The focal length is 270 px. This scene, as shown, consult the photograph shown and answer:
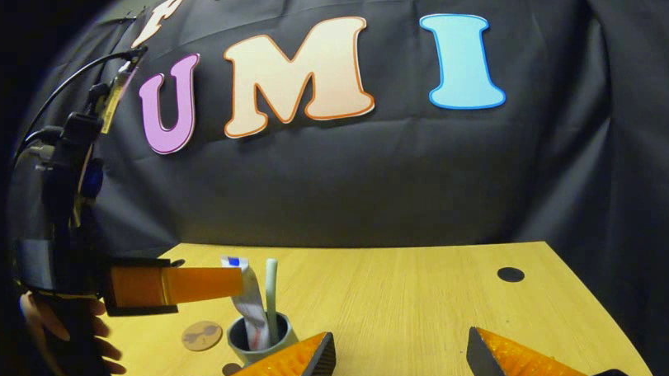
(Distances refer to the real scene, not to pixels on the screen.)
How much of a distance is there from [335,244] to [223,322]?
1.167ft

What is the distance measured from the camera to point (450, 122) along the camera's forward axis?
20.01 inches

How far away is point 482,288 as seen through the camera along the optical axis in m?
0.364

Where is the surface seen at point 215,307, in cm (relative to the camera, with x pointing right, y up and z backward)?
(-24.8, -24.4, -43.0)

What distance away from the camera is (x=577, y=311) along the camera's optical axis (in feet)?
0.750

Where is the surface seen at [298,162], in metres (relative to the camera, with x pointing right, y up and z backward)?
(-0.087, 0.067, -0.617)

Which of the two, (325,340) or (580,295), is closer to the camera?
(325,340)

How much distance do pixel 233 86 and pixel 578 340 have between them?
2.903ft

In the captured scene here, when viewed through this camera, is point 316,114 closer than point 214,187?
Yes

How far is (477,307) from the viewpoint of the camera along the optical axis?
1.042 ft

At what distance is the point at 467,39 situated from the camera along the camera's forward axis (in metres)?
0.460

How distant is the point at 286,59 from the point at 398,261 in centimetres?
58.5

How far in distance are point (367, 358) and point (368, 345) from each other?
0.079 ft

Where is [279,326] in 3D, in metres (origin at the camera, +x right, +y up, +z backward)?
(-0.073, -0.173, -0.262)

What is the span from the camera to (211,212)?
729 millimetres

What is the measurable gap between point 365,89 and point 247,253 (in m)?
0.552

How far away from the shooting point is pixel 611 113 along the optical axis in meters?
0.372

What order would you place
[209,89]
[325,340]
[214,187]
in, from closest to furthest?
[325,340] → [209,89] → [214,187]

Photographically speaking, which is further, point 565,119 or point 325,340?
point 565,119

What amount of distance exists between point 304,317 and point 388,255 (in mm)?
260

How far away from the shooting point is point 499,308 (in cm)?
30.0

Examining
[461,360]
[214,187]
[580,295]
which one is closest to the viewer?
[461,360]

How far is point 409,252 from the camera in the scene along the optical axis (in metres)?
0.555
